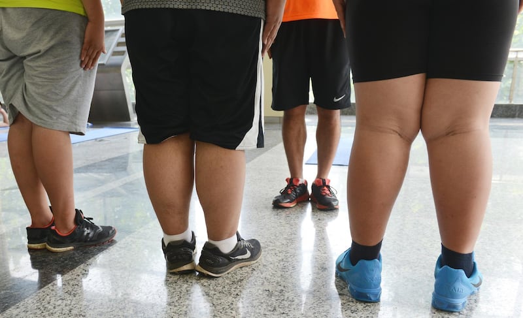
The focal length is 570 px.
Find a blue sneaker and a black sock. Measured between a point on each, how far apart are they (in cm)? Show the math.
Blue sneaker: pixel (454, 286), depth ≈ 145.2 cm
Black sock: pixel (457, 260), depth ≈ 147.4 cm
Gap across the image ≈ 6.5 cm
Depth gap = 147.4 − 145.2 = 2.2 cm
Total distance = √(gap across the image² + depth gap²) = √(6.5² + 2.2²) = 6.9 cm
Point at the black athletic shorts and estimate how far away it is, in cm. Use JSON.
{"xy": [197, 75], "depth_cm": 156.0}
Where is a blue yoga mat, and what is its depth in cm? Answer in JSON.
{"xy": [339, 153], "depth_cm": 370.1}
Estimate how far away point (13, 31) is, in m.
1.739
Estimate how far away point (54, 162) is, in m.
1.810
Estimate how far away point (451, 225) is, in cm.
144.7
